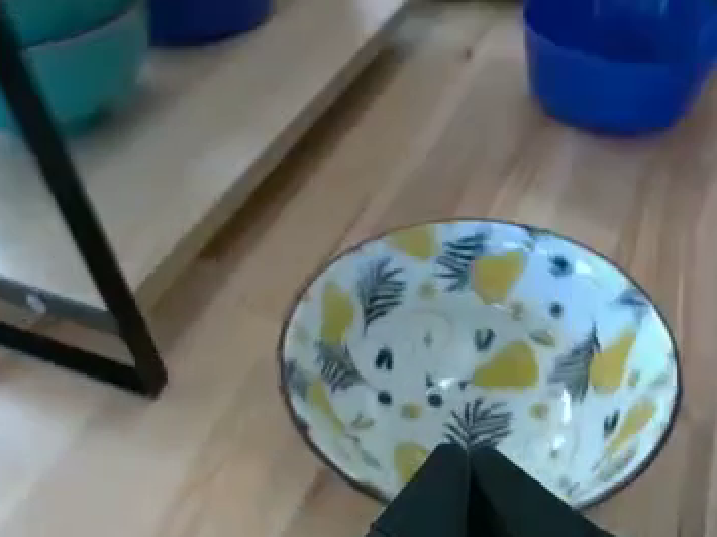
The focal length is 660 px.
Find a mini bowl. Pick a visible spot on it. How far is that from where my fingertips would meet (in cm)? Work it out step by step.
Where the fingertips would meet: at (475, 481), depth ≈ 11.0 cm
Mini bowl: at (619, 71), depth ≈ 34.0 cm
Ahead = object depth − fingertip depth = 34.0 − 11.0 = 23.0 cm
Right of the fingertips ≈ 9.7 cm
Down from the fingertips ≈ -17.4 cm
Distance = √(ahead² + right² + down²) = √(23.0² + 9.7² + (-17.4)²) = 30.4 cm
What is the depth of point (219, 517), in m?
0.221
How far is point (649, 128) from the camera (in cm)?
36.9
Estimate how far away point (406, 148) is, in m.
0.366
